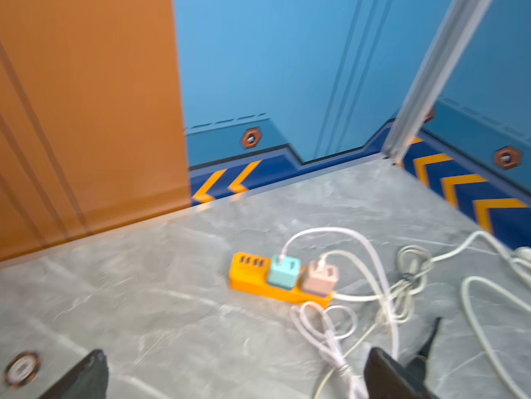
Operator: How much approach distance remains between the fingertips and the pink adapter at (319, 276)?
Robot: Something like 0.224 meters.
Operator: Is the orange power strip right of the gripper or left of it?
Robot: Right, I think.
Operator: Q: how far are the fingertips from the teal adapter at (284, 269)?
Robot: It measures 0.284 meters.
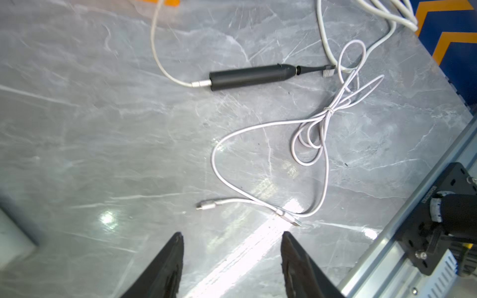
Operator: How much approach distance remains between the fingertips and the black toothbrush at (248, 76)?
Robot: Something like 0.197 meters.
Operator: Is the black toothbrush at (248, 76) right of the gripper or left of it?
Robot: Right, I think.
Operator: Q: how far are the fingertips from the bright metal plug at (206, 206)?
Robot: It measures 0.125 meters.
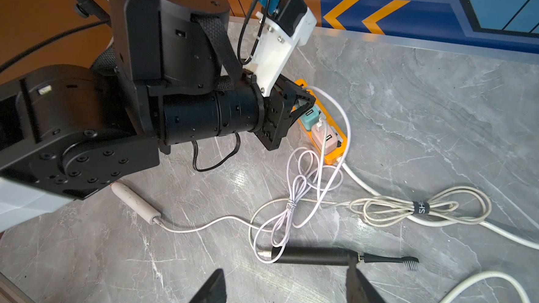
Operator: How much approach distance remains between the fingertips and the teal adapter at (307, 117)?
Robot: Something like 0.256 meters.
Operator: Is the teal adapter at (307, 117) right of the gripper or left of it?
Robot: Right, I think.
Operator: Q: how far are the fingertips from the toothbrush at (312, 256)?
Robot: It measures 0.249 meters.
